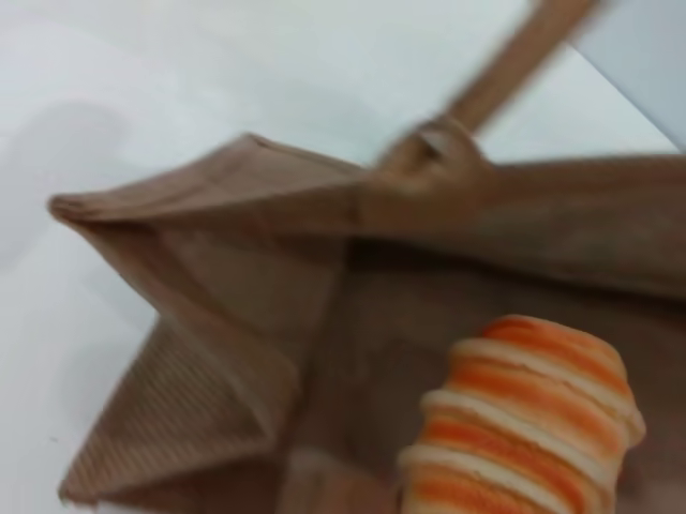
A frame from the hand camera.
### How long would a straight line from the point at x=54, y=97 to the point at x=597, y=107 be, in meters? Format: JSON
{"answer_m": 0.376}

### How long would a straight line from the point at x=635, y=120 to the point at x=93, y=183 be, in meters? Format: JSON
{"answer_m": 0.375}

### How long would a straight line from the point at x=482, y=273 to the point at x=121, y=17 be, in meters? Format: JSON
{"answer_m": 0.338}

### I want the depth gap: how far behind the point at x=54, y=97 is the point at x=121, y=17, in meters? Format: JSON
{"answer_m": 0.084}

